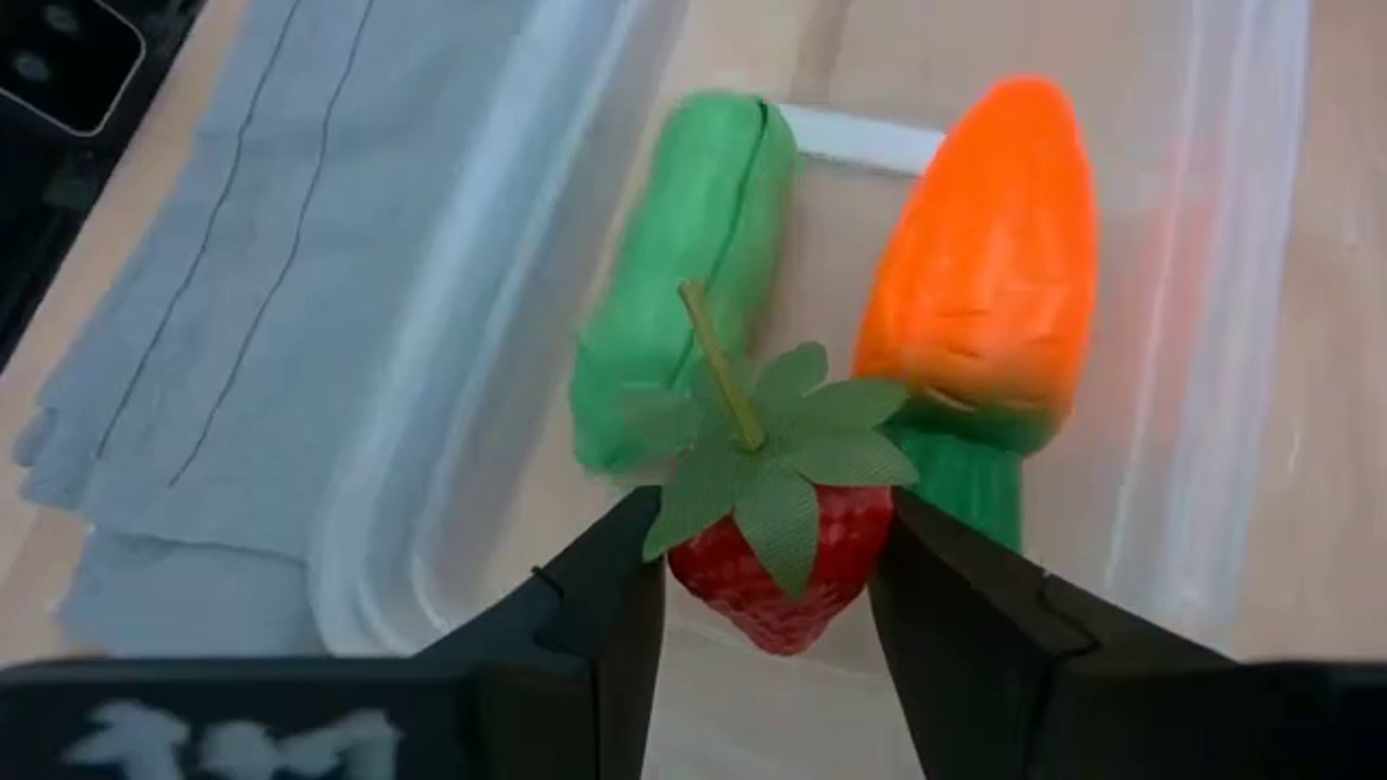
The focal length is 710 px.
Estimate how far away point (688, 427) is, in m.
0.097
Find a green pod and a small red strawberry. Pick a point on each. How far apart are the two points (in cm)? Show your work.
Green pod: at (705, 219), depth ~ 14.0 cm
Small red strawberry: at (772, 523), depth ~ 8.6 cm
Difference across the image ~ 5.1 cm
Depth difference = 14.0 - 8.6 = 5.4 cm
Distance = sqrt(difference across the image**2 + depth difference**2) = sqrt(5.1**2 + 5.4**2) = 7.4 cm
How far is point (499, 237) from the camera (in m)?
0.178
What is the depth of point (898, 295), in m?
0.118
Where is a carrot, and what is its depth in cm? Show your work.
Location: (980, 310)
Opposite edges: (881, 267), (1089, 329)
Apparent span = sqrt((1089 - 881)**2 + (329 - 267)**2) = 217 px
Physical span ~ 3.4 cm
Distance = focal length * physical span / apparent span = 710 * 3.4 / 217 = 11.1 cm
